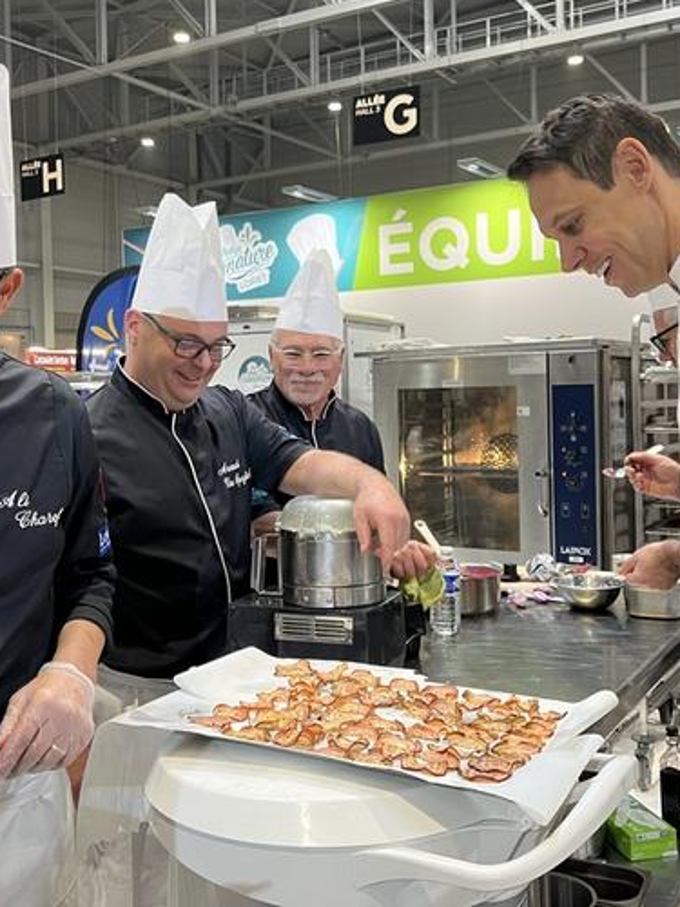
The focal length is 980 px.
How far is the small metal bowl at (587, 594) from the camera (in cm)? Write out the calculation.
Edge pixels: (551, 583), (623, 583)
True span ≈ 17.9 cm
Span in pixels = 623 − 551 = 72 px
Distance from the camera = focal length × true span ÷ span in pixels = 980 × 17.9 ÷ 72 = 243.6 cm
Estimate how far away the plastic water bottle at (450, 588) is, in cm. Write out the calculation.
Edge pixels: (445, 549), (444, 637)
True span ≈ 19.7 cm
Span in pixels = √((445 − 444)² + (637 − 549)²) = 88 px
Distance from the camera = focal length × true span ÷ span in pixels = 980 × 19.7 ÷ 88 = 219.4 cm
